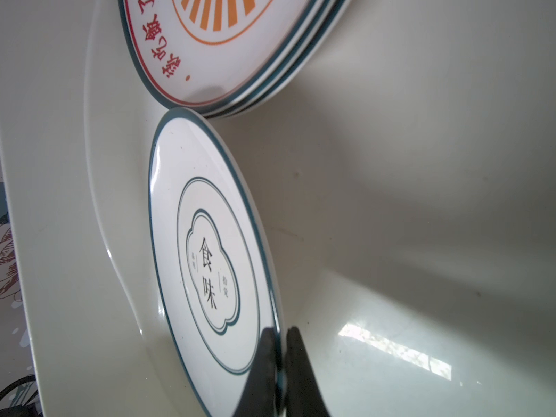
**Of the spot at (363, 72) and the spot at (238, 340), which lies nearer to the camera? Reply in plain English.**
The spot at (363, 72) is closer.

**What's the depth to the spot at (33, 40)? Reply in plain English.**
14.3 centimeters from the camera.

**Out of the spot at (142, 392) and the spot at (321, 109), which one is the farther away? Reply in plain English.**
The spot at (142, 392), it's more distant.

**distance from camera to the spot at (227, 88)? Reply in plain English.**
Maybe 11.6 centimeters.

